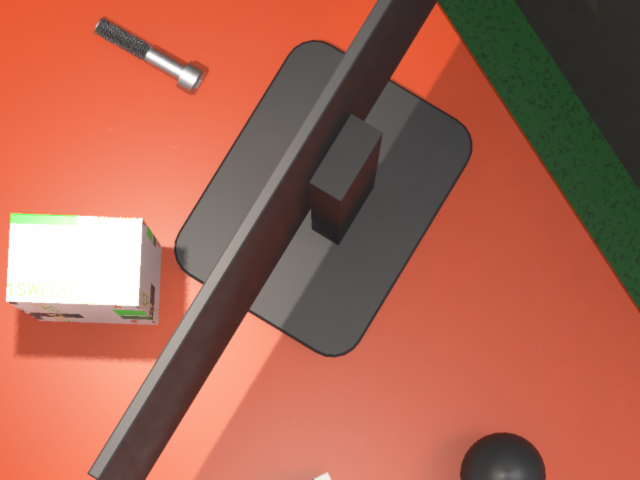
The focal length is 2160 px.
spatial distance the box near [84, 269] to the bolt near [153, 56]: 0.25 m
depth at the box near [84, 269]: 1.55 m
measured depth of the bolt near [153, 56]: 1.74 m
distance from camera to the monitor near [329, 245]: 1.73 m
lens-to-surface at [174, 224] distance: 1.74 m
